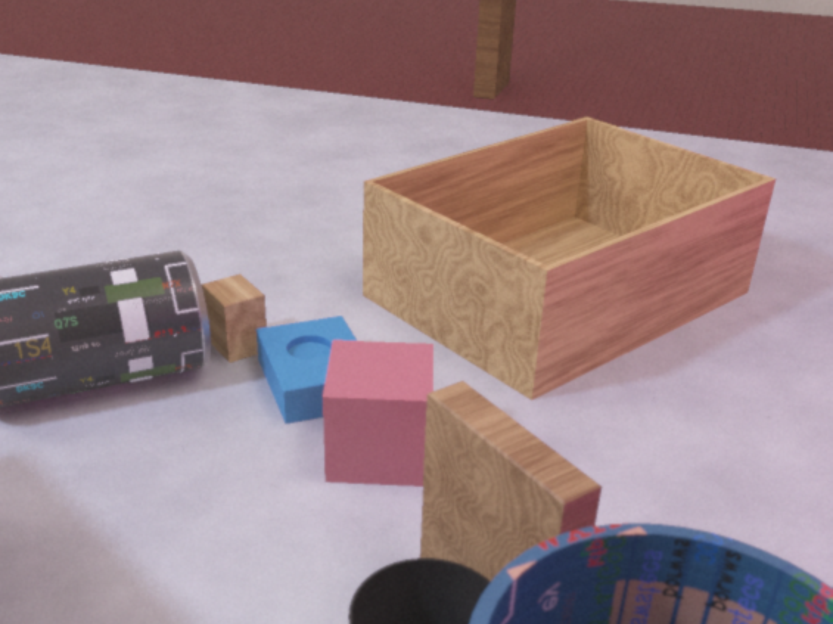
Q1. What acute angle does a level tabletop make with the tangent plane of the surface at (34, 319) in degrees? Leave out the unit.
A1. 46

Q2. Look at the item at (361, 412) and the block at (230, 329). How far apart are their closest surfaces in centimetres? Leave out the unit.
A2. 7.9

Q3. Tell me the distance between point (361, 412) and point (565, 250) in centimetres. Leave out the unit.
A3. 28.6

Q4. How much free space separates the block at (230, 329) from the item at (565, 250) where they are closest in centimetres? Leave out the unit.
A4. 8.2

